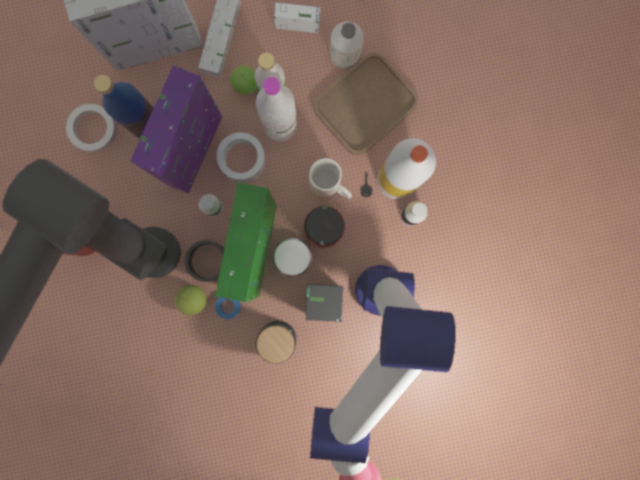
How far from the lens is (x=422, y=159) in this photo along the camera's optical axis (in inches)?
44.18

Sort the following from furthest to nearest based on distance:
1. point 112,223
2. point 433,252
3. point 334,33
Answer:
point 433,252
point 334,33
point 112,223

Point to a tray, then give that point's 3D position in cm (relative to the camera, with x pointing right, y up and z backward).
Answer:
(365, 103), at (10.4, 31.1, -143.9)

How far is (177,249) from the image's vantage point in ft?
4.54

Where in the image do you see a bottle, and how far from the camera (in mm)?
(276, 110), 1219 mm

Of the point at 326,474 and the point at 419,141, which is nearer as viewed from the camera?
the point at 419,141

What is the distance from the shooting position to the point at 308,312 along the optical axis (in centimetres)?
120.8

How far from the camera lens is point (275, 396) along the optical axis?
4.599 feet

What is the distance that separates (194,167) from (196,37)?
0.940ft

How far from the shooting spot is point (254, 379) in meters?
1.40

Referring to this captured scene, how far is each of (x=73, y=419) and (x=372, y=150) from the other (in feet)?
2.93

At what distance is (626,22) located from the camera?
1.46 meters

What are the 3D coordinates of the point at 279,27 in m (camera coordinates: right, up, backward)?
(-0.092, 0.484, -1.440)

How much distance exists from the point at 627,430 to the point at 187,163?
112.7 centimetres

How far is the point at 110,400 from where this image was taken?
4.581 ft

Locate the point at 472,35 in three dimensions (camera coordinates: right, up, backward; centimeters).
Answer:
(35.1, 47.1, -145.5)

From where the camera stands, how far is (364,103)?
4.722ft

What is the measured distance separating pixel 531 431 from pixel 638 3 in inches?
39.84

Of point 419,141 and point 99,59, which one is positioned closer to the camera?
point 419,141
